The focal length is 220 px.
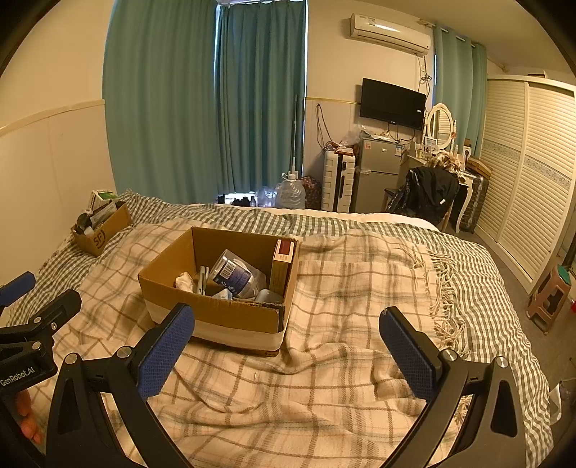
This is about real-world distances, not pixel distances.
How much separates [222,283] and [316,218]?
39.1 cm

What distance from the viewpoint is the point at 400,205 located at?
134.1 centimetres

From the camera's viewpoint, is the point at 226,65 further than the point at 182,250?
Yes

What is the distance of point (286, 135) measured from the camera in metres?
2.20

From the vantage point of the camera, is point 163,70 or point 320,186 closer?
point 163,70

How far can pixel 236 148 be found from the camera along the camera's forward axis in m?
2.28

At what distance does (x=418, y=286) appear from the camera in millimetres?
396

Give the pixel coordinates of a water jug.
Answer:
(289,194)

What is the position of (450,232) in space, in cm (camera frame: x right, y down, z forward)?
(179.7, -10.4, 197.9)

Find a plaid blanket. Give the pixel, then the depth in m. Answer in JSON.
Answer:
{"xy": [360, 288], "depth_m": 0.400}

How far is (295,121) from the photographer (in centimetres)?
212.0

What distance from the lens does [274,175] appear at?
2422 millimetres

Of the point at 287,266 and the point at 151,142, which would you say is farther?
the point at 151,142

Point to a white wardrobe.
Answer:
[529, 180]

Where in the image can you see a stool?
(550, 299)

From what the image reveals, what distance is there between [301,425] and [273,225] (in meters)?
0.51

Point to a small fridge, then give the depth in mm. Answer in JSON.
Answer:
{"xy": [376, 176], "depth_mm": 1906}

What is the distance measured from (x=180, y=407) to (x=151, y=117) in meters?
1.48

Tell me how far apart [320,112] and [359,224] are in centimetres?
189.6

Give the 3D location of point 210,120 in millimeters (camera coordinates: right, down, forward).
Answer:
(-780, -1224, 1904)

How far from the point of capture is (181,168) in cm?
155.5

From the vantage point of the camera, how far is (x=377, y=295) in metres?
0.39

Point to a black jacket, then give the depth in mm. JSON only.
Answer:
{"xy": [424, 194], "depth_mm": 1201}
